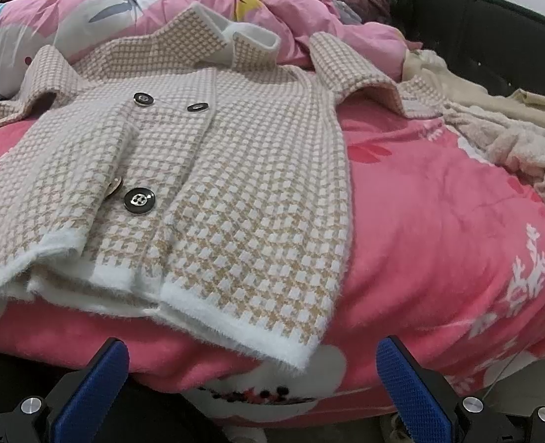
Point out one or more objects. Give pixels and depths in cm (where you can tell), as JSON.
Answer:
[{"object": "beige clothes", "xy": [517, 130]}, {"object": "buttons", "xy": [139, 202], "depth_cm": 23.5}]

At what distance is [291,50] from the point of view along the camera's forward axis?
59.2cm

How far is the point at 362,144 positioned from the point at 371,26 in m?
0.553

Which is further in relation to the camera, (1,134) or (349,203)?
(1,134)

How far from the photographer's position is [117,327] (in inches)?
7.66

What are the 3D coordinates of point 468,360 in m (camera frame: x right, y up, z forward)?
(0.223, -0.145, 0.263)

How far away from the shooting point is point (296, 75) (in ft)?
1.702

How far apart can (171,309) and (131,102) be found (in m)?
0.273

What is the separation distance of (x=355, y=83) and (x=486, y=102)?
1.215 feet

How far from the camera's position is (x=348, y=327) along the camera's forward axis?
0.723ft

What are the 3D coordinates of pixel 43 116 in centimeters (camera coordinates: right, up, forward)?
(-34.8, 17.7, 35.7)

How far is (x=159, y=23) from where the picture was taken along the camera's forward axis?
1.596 feet

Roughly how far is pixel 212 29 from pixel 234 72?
9.7cm

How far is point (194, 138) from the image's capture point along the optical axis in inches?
12.04

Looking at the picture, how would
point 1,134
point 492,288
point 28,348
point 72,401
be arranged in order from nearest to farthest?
point 72,401
point 28,348
point 492,288
point 1,134

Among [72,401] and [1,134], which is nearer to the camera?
[72,401]

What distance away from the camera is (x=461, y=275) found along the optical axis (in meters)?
0.246

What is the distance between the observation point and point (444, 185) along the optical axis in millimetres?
344
